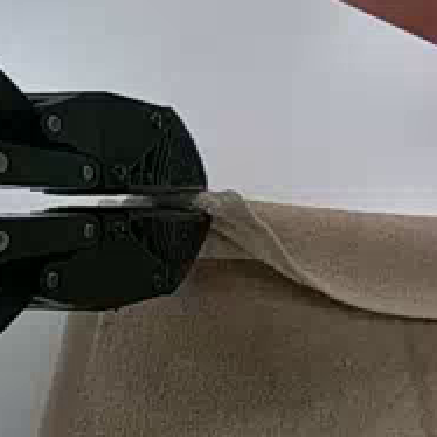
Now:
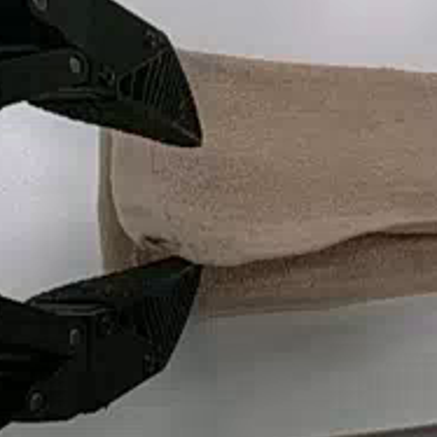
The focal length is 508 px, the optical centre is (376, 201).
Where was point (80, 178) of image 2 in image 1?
[27, 382]
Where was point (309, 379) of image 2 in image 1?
out of view
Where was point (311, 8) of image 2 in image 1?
[320, 164]
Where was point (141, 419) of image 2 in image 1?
out of view
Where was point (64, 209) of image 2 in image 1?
out of view
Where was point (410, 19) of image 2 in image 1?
[415, 187]
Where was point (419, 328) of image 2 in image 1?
out of view
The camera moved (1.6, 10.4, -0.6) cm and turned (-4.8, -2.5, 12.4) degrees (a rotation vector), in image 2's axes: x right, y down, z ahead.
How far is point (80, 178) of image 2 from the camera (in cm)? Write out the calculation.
In image 1: (27, 382)
Lens distortion: too large to triangulate
Estimated depth ≈ 24.6 cm
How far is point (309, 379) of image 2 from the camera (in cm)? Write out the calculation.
In image 1: out of view, so can't triangulate
Estimated depth ≈ 21.7 cm
